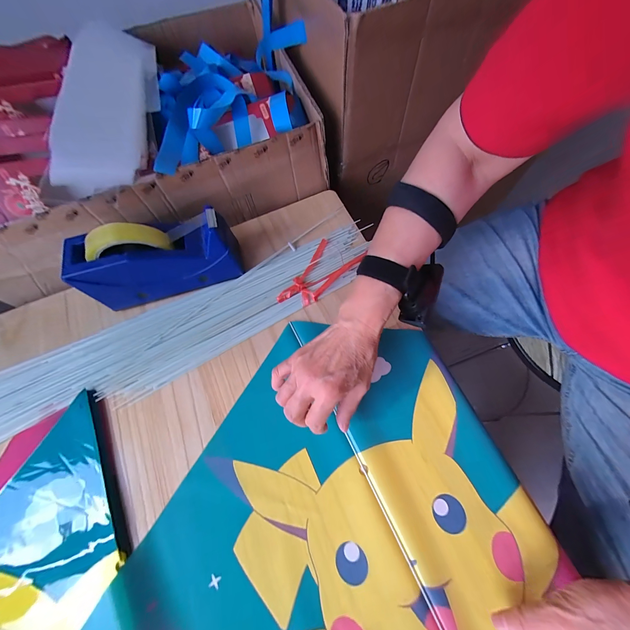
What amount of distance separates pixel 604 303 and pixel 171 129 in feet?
1.951

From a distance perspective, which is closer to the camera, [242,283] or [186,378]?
[186,378]

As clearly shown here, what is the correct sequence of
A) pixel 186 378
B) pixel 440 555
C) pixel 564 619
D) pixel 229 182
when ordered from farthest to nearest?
pixel 229 182 > pixel 186 378 > pixel 440 555 > pixel 564 619

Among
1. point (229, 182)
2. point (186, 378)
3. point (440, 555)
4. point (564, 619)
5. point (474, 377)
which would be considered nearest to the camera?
point (564, 619)

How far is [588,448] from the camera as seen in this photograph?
36.1 centimetres

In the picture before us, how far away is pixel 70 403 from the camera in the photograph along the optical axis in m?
0.358

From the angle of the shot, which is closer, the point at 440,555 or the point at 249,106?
the point at 440,555

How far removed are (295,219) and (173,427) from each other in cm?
36.4

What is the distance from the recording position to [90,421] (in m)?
0.349

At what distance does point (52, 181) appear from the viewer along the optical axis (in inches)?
13.41

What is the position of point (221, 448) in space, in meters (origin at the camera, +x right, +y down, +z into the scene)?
(-0.116, 0.164, 0.333)

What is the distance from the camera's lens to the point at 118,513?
31.5 centimetres

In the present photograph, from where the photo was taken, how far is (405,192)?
25.8 cm

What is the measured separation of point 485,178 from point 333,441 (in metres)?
0.326

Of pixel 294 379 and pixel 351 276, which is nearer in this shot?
pixel 294 379

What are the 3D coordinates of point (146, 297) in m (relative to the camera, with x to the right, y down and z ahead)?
(-0.246, -0.025, 0.392)

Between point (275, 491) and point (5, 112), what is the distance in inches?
27.48

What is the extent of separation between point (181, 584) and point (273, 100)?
0.638 metres

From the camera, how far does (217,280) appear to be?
40.7 cm

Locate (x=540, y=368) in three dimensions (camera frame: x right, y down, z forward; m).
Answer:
(0.366, 0.087, 0.439)

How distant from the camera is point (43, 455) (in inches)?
13.05

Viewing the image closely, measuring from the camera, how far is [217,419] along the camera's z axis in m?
0.349

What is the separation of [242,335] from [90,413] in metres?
0.216
